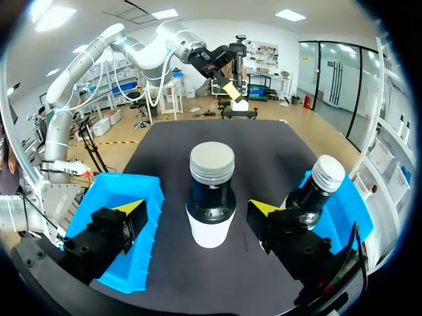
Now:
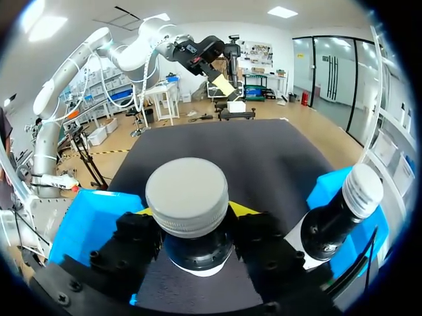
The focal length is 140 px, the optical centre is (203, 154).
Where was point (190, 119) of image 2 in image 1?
[194, 115]
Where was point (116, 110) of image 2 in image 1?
[119, 102]
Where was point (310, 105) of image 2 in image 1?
[312, 108]
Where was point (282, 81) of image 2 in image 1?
[286, 83]
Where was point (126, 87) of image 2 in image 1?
[130, 79]
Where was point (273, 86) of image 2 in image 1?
[276, 87]
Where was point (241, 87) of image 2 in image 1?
[245, 86]
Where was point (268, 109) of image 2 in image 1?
[270, 110]
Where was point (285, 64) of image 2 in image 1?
[290, 66]
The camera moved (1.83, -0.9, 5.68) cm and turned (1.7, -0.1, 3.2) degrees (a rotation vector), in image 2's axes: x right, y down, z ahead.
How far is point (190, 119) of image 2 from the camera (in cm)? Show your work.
Match in image 1: (194, 115)
Lens distortion: small
Without the rotation = (194, 115) rotated by (-1.7, 0.1, -3.2) degrees = (192, 120)
Disparity in x = 192 - 190 = 2 px, too small to triangulate
Depth ≈ 263.1 cm
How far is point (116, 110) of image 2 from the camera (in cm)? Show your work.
Match in image 1: (119, 102)
Lens distortion: too large to triangulate
Depth ≈ 363.5 cm
